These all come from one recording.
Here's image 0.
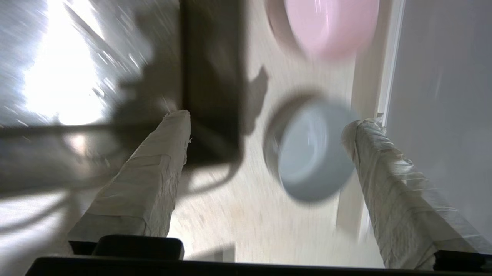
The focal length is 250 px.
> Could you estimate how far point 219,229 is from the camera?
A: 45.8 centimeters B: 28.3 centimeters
B
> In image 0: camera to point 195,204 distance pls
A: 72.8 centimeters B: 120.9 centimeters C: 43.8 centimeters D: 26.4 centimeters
D
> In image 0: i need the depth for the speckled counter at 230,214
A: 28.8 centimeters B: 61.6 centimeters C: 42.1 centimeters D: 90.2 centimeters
A
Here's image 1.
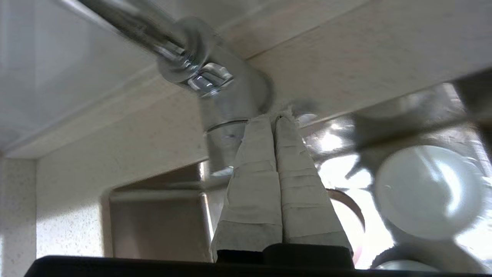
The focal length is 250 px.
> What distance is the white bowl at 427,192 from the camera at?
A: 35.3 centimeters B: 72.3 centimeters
A
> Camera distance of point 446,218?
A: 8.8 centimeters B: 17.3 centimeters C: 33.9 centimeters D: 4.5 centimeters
C
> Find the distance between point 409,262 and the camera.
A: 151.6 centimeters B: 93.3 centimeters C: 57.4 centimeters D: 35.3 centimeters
D
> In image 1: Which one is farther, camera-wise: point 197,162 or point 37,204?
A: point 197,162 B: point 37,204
B
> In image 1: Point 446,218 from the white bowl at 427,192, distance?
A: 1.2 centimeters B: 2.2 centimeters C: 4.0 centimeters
C
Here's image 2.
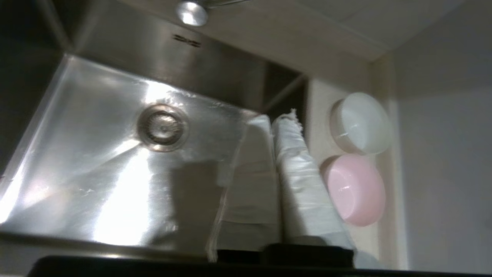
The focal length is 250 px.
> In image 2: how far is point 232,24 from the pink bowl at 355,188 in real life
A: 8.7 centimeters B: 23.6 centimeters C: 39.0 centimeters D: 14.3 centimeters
C
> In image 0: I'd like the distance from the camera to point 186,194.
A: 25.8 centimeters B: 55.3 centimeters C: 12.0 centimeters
A
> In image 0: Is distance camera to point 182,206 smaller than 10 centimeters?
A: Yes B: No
B
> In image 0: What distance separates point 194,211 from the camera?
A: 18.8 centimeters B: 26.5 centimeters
B
